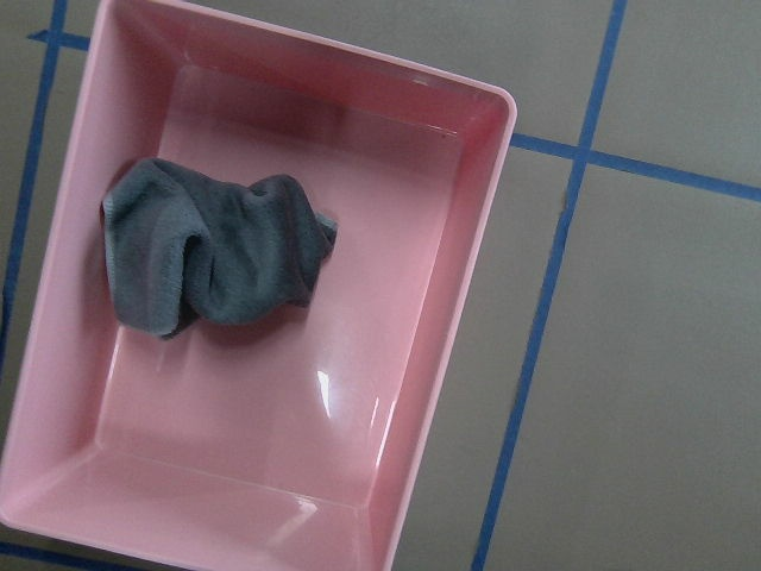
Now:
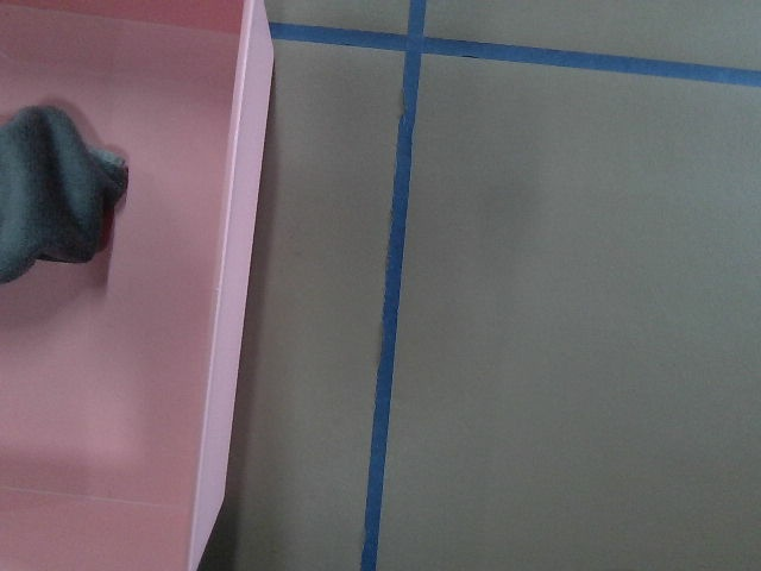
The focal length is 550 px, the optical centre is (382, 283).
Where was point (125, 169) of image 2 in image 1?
[336, 231]
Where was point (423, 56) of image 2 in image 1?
[588, 166]
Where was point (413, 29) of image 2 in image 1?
[582, 142]
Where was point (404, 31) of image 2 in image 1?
[575, 143]
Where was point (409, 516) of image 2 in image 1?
[517, 532]
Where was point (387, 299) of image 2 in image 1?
[526, 359]
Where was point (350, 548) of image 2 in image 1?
[467, 551]
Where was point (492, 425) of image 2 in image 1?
[595, 469]
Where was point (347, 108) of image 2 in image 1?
[519, 201]
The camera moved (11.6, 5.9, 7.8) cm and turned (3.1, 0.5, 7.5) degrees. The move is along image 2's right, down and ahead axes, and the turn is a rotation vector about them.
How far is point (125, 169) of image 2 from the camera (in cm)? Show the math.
In image 1: (336, 231)
Lens distortion: small
Corrected for the turn = (336, 231) rotated by (-3.1, -0.5, -7.5) degrees = (327, 268)
Disparity in x = 327 - 125 = 202 px
Pixels from centre = 327 - 382 = -55 px
Depth = (focal length * move right - pixels from centre * move ahead) / disparity = (550 * 11.6 - (-55) * 7.8) / 202 = (6380 - (-429)) / 202 = 6809 / 202 = 33.7 cm
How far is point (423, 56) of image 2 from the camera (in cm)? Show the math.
In image 1: (588, 166)
Lens distortion: small
Corrected for the turn = (588, 166) rotated by (-3.1, -0.5, -7.5) degrees = (565, 172)
Disparity in x = 565 - 423 = 142 px
Pixels from centre = 565 - 382 = 183 px
Depth = (focal length * move right - pixels from centre * move ahead) / disparity = (550 * 11.6 - 183 * 7.8) / 142 = (6380 - 1427.4) / 142 = 4952.6 / 142 = 34.9 cm
